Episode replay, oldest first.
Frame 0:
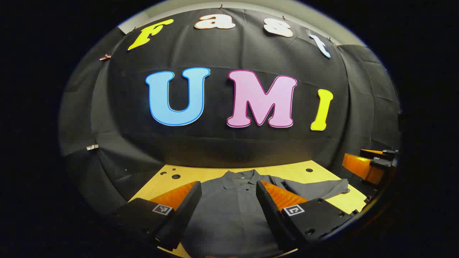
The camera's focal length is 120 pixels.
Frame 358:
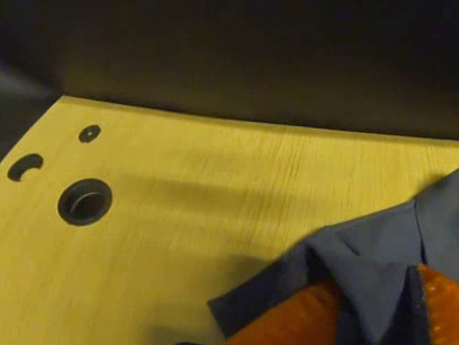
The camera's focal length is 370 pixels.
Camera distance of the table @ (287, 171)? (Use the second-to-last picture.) 0.593 m.
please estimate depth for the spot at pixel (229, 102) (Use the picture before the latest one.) 0.514 m.
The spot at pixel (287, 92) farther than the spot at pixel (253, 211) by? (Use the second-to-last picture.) 0.184 m.
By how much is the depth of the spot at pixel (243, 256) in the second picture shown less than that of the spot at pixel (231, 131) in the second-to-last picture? 0.328 m.
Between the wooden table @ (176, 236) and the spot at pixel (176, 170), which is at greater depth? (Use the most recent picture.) The spot at pixel (176, 170).
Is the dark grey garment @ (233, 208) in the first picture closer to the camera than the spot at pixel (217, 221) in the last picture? No.
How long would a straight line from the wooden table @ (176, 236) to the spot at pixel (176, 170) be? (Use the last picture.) 0.067 m.
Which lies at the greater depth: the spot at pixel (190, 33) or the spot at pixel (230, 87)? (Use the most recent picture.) The spot at pixel (230, 87).
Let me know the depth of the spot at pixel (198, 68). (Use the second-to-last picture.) 0.454 m.
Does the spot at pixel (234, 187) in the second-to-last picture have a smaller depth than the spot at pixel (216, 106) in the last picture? No.
